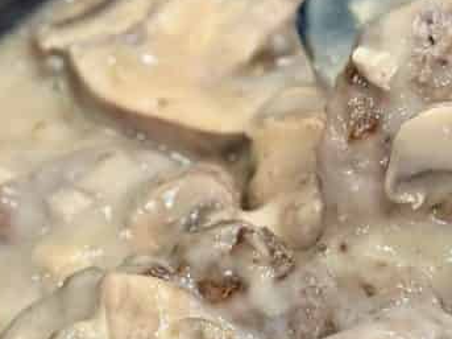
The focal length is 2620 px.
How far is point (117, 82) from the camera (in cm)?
48.6
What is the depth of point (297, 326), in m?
0.423
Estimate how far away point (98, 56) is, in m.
0.491
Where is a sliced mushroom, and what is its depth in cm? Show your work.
Pixel: (187, 66)
Edge pixels: (90, 102), (293, 15)
Size in pixels = sqrt((293 - 90)^2 + (102 - 15)^2) = 221 px
Physical size ≈ 4.1 cm
Depth = focal length * physical size / size in pixels = 2620 * 4.1 / 221 = 48.6 cm
